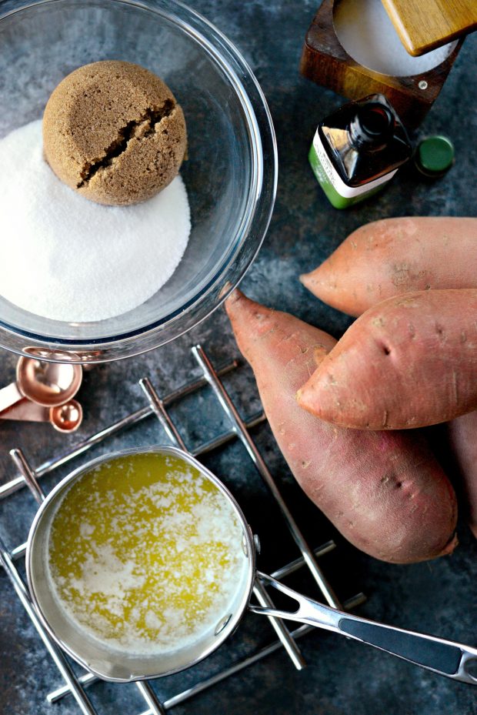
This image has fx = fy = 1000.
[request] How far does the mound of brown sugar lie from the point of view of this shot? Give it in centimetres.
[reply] 54.2
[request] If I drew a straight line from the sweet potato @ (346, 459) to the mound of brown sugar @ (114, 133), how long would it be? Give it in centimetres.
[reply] 21.9
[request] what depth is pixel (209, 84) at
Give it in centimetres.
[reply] 58.9
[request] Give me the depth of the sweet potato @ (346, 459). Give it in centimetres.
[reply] 54.9
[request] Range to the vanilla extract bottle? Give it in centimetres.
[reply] 54.1
